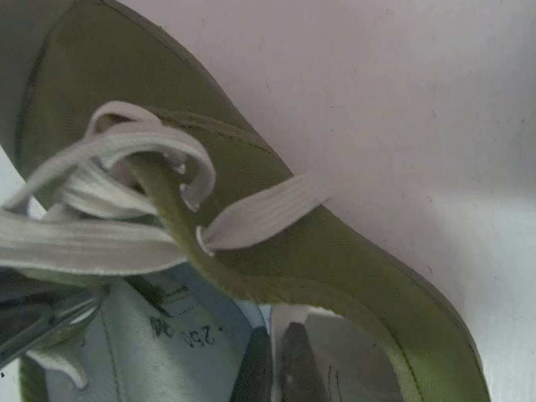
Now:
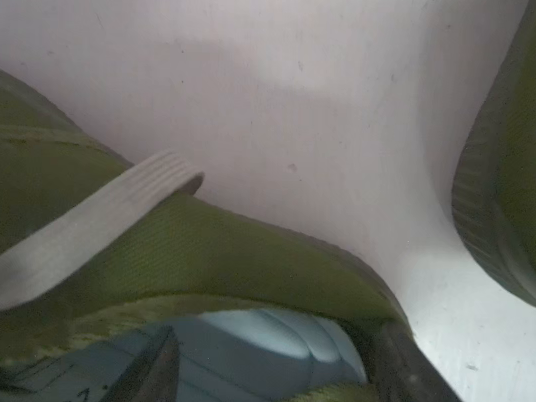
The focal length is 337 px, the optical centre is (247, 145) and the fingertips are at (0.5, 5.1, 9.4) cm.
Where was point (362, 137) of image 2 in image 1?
[496, 174]
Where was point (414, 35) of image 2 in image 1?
out of view
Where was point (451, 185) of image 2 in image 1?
out of view
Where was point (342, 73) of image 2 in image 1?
[473, 118]
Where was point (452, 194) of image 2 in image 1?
out of view
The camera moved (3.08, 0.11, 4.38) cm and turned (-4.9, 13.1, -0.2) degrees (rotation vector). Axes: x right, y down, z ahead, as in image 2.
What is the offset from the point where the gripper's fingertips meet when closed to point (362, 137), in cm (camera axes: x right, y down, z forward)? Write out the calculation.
In image 1: (496, 174)
Lens distortion: small
Corrected for the turn = (496, 174) rotated by (4.9, -13.1, 0.2) degrees = (392, 144)
Shift in x = 392 - 362 = 30 px
Pixels from centre = 392 - 247 = 145 px
Depth = (focal length · move right - pixels from centre · move ahead) / shift = (337 · 3.08 - 145 · 4.38) / 30 = (1037.96 - 635.1) / 30 = 402.86 / 30 = 13.4 cm
Right of the camera = (x - centre x) · depth / focal length = (362 - 247) · 13.4 / 337 = 4.6 cm
Down from the camera = (y - centre y) · depth / focal length = (137 - 145) · 13.4 / 337 = -0.3 cm
Offset = (right, down, depth) - fingertips = (4.6, -0.3, 13.4) - (0.5, 5.1, 9.4) = (4.1, -5.4, 4.0) cm
Between the fingers? no
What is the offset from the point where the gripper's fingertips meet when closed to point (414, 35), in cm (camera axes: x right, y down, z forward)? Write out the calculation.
In image 1: out of view, so can't triangulate
Depth ≈ 13.4 cm
Right of the camera ≈ 6.6 cm
Down from the camera ≈ -4.1 cm
Offset = (right, down, depth) - fingertips = (6.6, -4.1, 13.4) - (0.5, 5.1, 9.4) = (6.1, -9.2, 4.0) cm
Between the fingers? no
